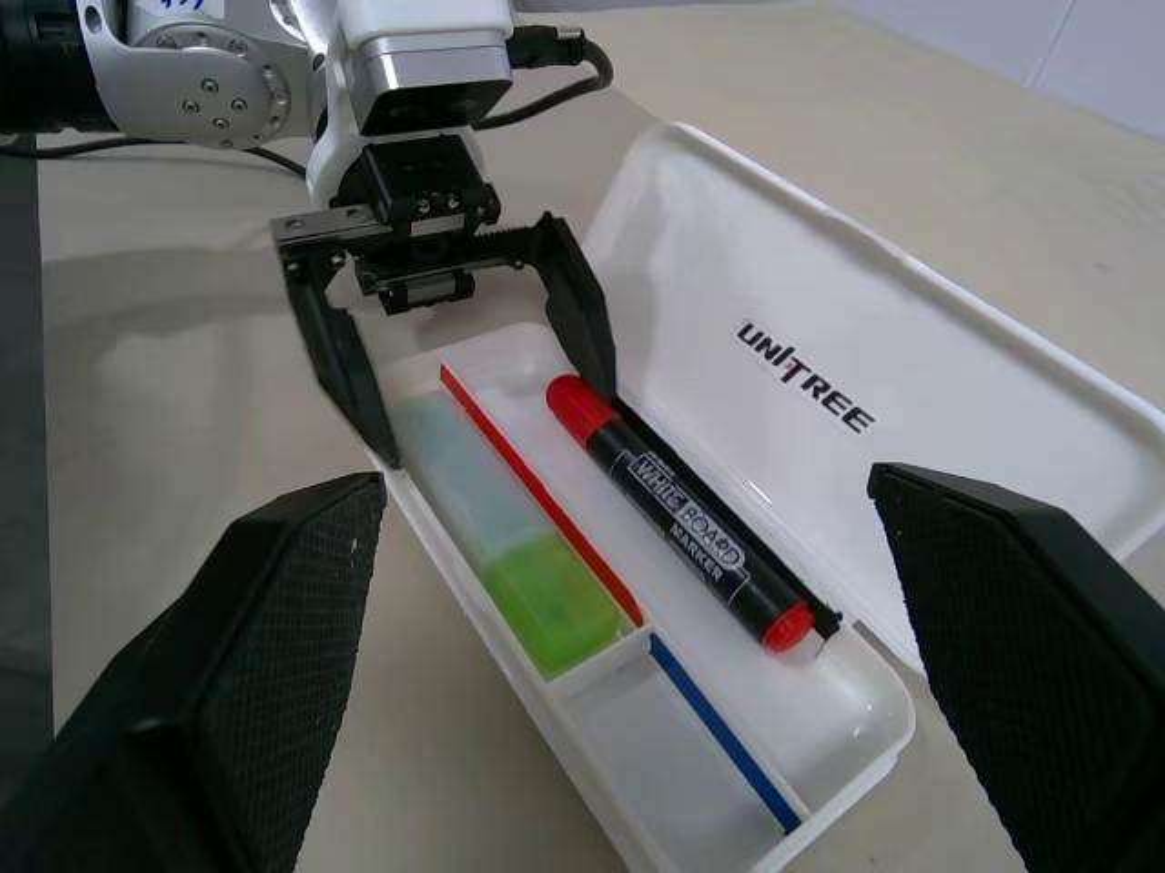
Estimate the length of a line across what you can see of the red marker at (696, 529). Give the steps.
Actual size ≈ 12.5 cm
Opposite edges: (558, 379), (800, 641)
Apparent size = √((800 - 558)² + (641 - 379)²) = 357 px
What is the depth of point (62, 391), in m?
0.265
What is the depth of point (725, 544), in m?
0.220
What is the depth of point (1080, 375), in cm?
18.9
